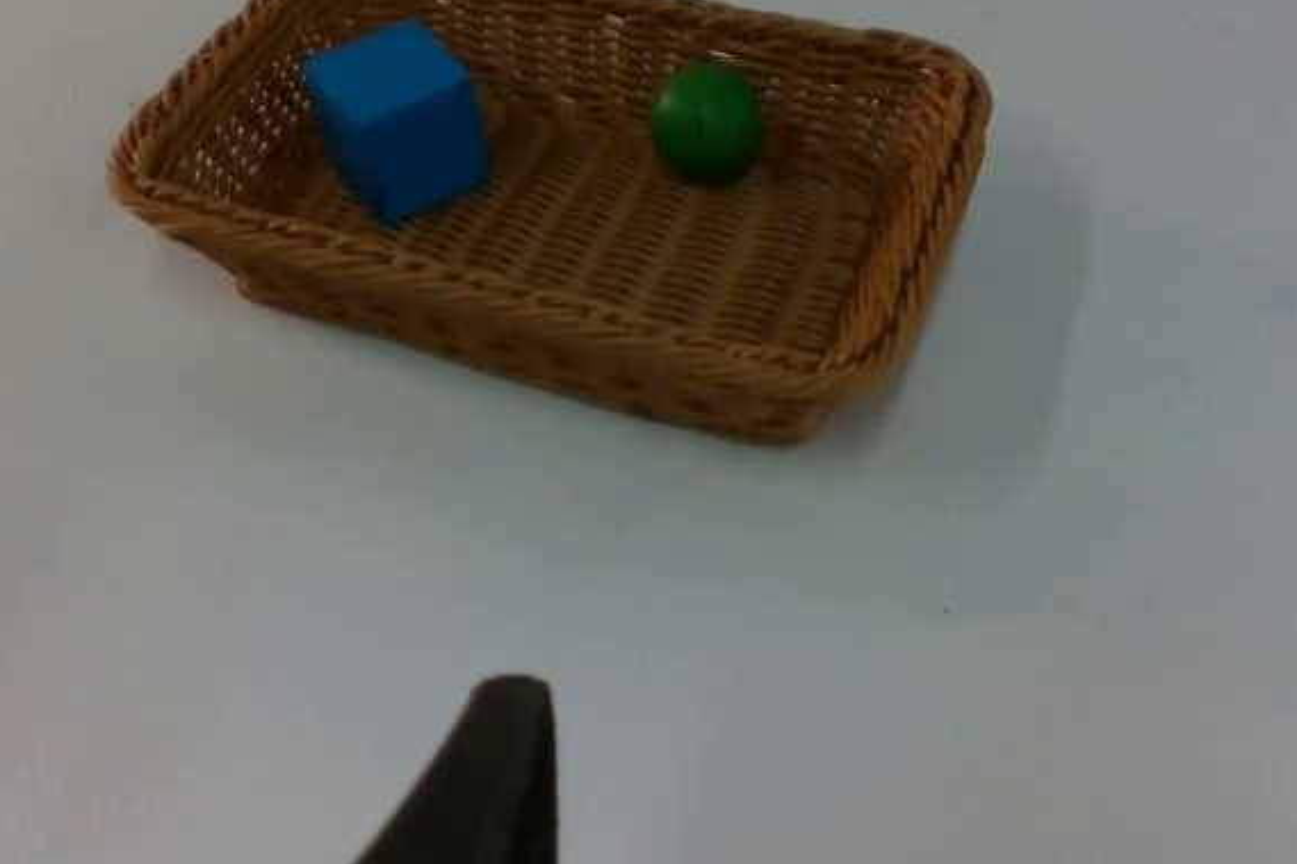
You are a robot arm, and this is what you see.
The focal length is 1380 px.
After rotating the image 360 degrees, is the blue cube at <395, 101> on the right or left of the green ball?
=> left
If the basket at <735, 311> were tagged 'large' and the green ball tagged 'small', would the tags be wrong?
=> no
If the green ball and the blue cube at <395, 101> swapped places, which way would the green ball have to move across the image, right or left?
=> left
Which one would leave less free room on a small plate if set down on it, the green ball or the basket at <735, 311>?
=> the basket
